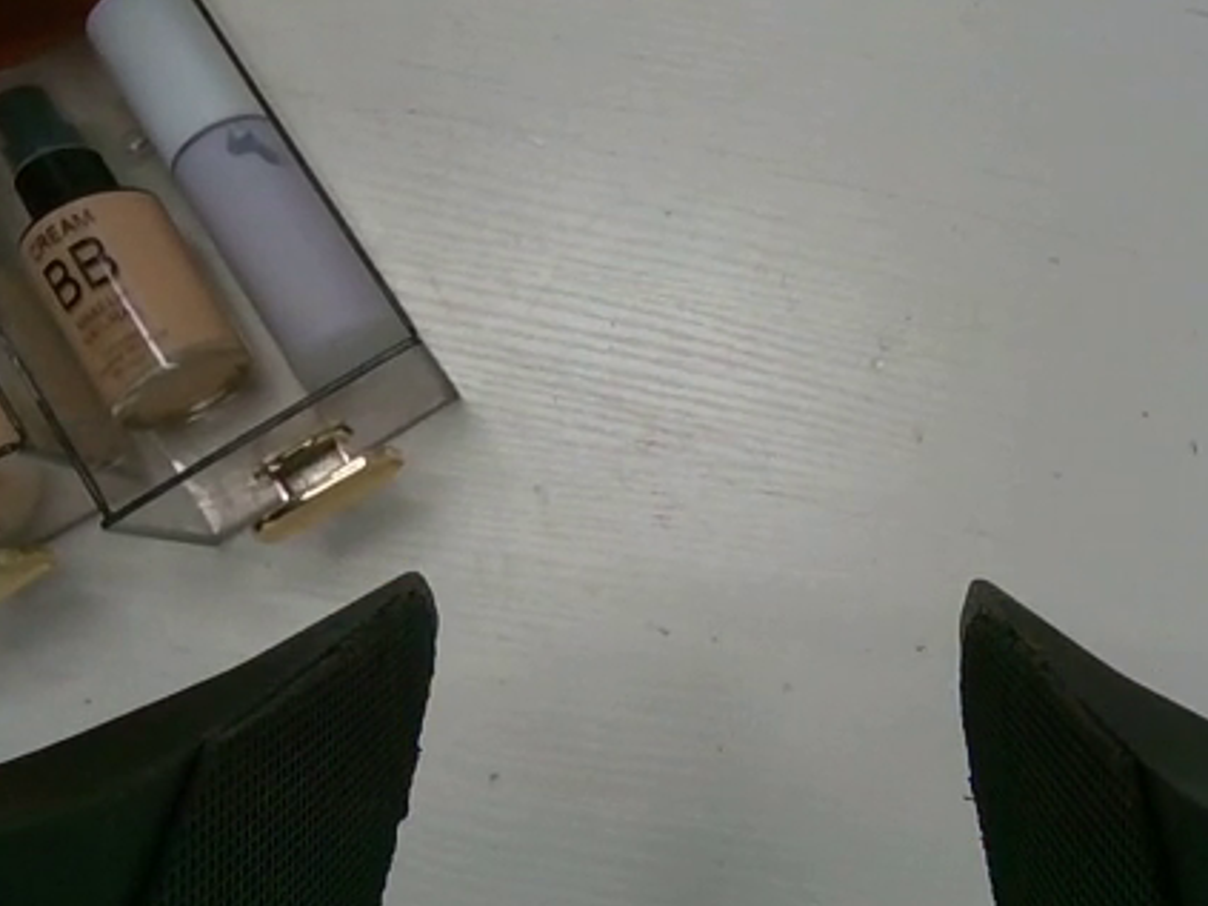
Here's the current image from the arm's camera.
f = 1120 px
Before I do anything, I need to know how wide the bottle at (121, 281) is. No need to be exact. -> 4 centimetres
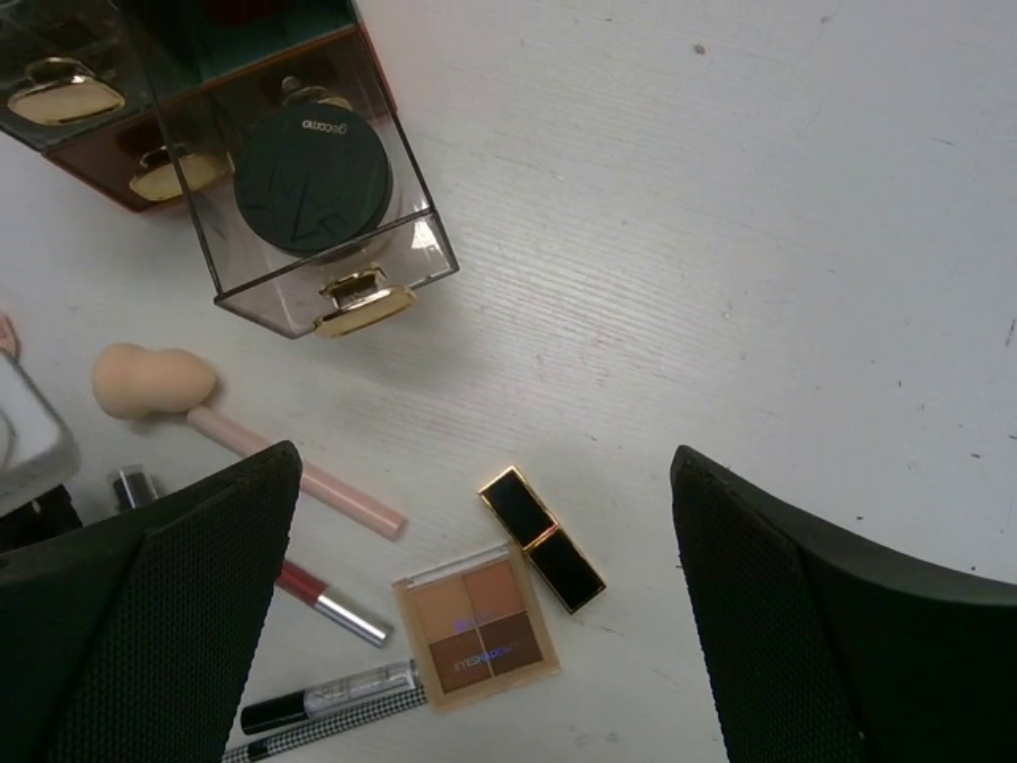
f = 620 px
Before I do anything, I need to know how wide the palette at (471, 611) is. No need to be exact. -> 7 centimetres
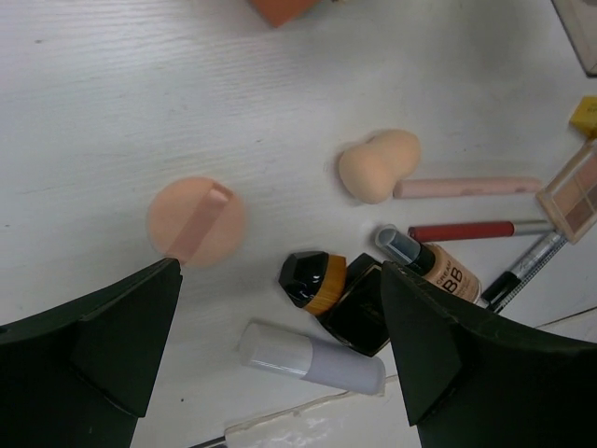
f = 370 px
Before I do anything, I need to know how wide the white tube at (270, 349) is. No need to be exact. -> 3 centimetres
